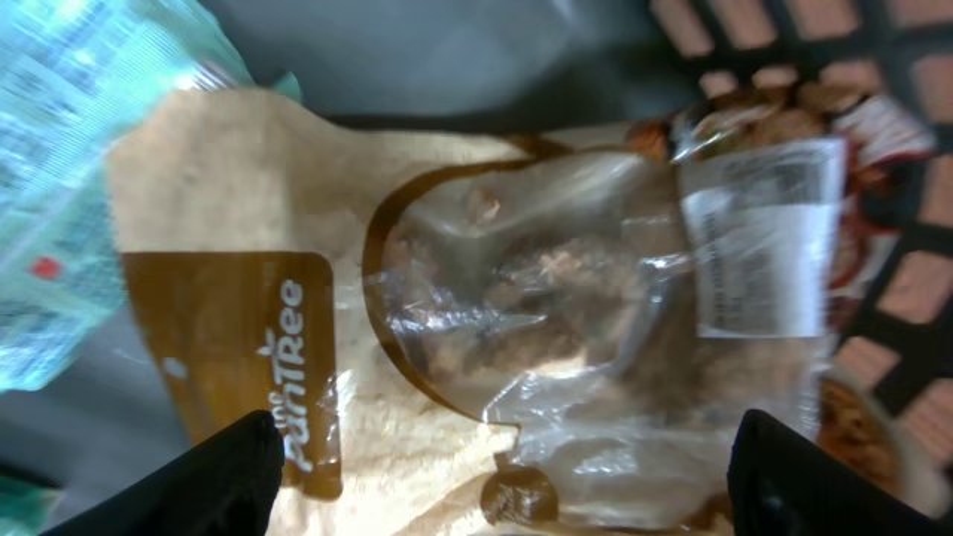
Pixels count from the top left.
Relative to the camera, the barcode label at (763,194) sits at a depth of 4.7 inches.
